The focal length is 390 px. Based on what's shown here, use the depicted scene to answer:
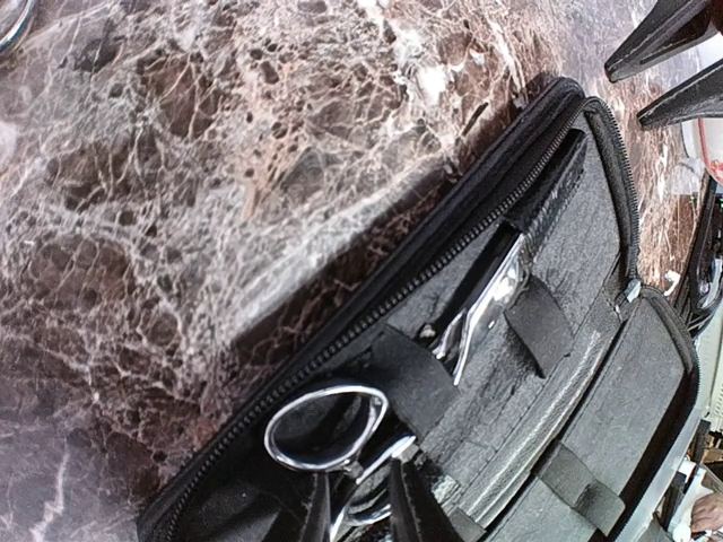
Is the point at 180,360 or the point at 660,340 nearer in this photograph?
the point at 180,360

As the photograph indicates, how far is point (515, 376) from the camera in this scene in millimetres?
126

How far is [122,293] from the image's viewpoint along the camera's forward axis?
0.072 m

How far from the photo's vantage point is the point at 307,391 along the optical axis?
0.271 feet

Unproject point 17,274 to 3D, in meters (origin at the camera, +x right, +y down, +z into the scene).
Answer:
(-0.070, 0.001, 0.060)

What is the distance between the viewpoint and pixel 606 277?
0.492 feet

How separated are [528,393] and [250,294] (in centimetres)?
10.7

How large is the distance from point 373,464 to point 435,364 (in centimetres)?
3.1

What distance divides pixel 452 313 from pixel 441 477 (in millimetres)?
60

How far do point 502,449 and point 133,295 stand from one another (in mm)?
132

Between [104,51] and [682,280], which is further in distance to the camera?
[682,280]

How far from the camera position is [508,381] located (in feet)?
0.407

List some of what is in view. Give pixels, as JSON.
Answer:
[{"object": "ring handle", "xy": [329, 390]}]

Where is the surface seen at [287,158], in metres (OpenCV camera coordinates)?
(-0.015, -0.026, 0.085)

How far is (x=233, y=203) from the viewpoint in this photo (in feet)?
0.267

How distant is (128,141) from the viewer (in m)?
0.068

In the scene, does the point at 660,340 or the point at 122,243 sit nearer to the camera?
the point at 122,243

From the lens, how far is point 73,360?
0.224 feet
